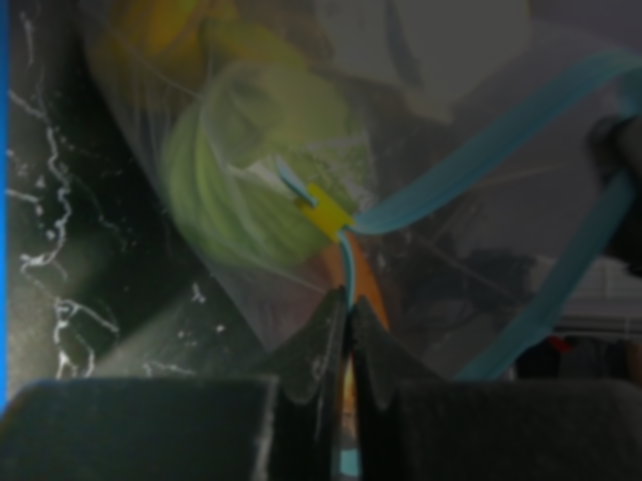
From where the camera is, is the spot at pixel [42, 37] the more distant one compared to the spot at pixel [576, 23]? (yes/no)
No.
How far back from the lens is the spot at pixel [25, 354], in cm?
About 24.2 cm.
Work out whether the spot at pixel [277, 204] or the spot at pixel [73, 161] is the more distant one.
The spot at pixel [73, 161].
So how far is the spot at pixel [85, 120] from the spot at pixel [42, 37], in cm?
About 4.8 cm.
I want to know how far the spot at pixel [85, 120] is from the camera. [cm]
About 27.3 cm.
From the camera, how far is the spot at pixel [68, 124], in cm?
About 26.5 cm.
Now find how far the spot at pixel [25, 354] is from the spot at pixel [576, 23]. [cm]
About 77.2 cm.
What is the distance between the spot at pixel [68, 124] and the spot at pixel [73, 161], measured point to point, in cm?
About 2.2 cm.
